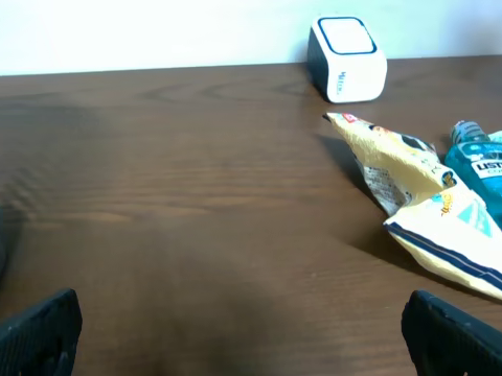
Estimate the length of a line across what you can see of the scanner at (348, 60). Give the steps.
Physical size ≈ 11.8 cm
Edges: (306, 60), (386, 60)
Apparent size = 386 - 306 = 80 px
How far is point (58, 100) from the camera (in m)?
0.478
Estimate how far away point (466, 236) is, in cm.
23.5
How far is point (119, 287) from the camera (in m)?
0.260
